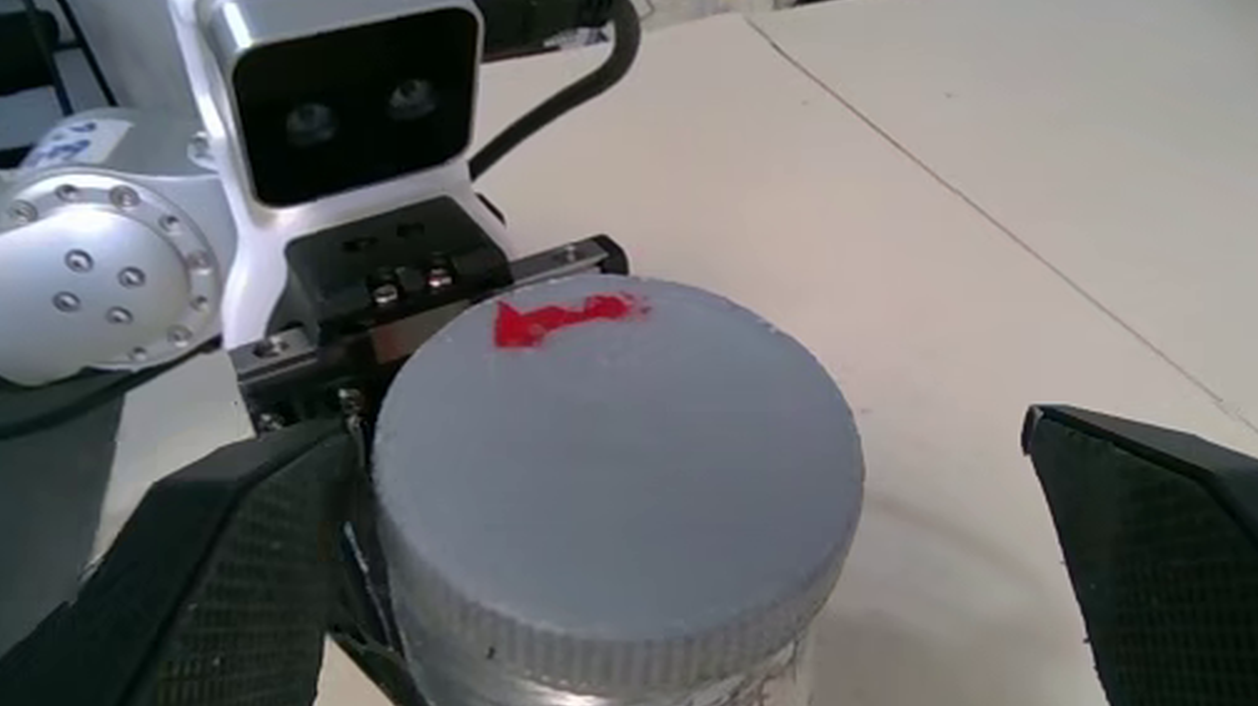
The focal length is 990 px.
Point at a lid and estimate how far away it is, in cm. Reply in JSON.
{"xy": [622, 462], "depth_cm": 9.7}
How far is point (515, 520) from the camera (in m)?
0.092
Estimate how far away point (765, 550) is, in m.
0.090
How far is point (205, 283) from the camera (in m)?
0.254
